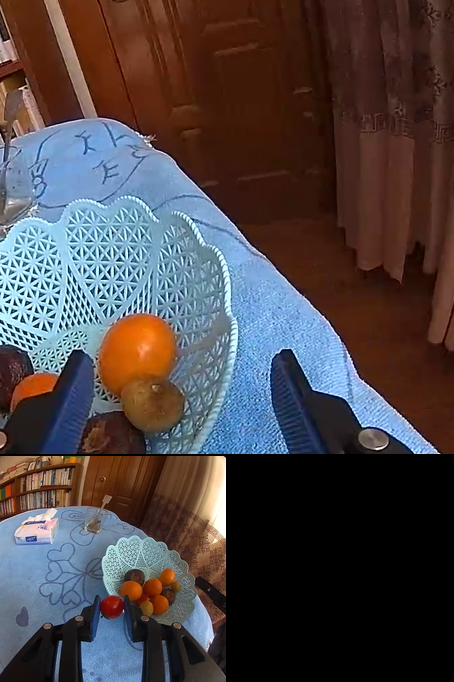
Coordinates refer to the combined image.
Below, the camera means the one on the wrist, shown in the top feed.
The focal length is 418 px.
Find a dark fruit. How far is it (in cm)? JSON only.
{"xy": [108, 451], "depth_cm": 16.3}
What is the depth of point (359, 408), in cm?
15.5
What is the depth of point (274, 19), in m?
1.12
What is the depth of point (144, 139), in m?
0.52
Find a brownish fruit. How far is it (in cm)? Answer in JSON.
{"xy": [152, 405], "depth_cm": 16.7}
